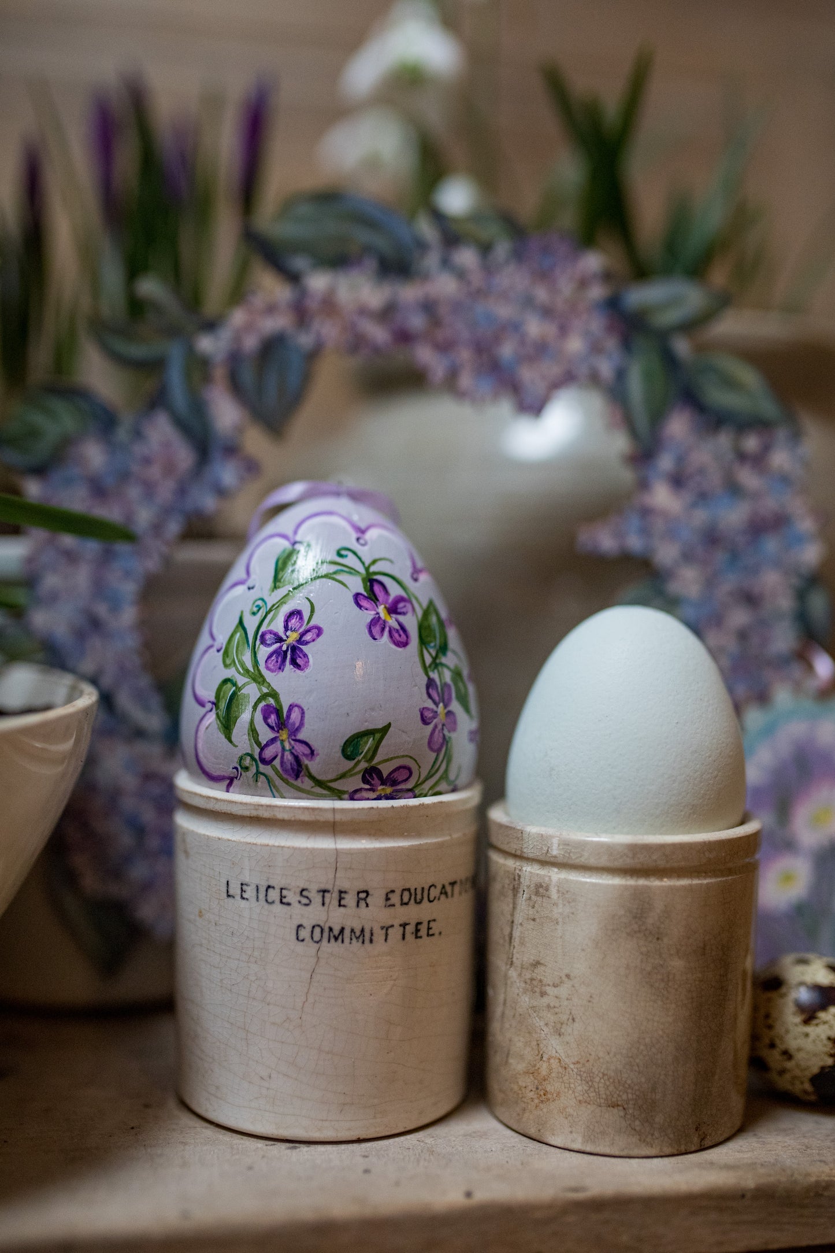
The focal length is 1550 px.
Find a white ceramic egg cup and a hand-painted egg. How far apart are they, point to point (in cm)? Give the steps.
White ceramic egg cup: at (323, 961), depth ≈ 28.9 cm
Hand-painted egg: at (331, 662), depth ≈ 28.6 cm
Offset in the image plane ≈ 5.6 cm
Depth offset = 28.9 − 28.6 = 0.3 cm
Distance = √(offset in the image plane² + depth offset²) = √(5.6² + 0.3²) = 5.6 cm
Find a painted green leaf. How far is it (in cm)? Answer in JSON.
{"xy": [646, 386], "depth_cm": 35.8}
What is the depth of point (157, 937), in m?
0.352
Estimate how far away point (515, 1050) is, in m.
0.296
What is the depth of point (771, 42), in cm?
47.7
